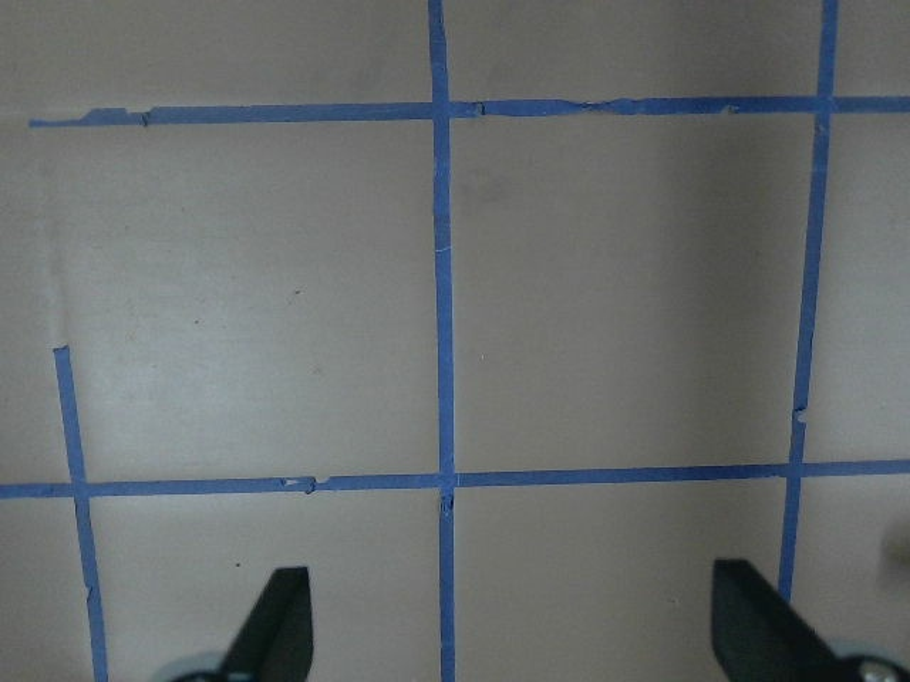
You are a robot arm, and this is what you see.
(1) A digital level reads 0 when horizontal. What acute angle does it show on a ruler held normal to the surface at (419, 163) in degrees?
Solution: 90 degrees
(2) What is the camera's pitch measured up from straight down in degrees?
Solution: 11 degrees
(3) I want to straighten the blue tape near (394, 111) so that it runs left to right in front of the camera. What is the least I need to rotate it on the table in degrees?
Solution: 1 degree
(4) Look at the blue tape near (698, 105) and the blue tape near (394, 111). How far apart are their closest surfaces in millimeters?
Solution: 12mm
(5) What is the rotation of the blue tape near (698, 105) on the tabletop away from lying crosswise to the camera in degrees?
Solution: 1 degree
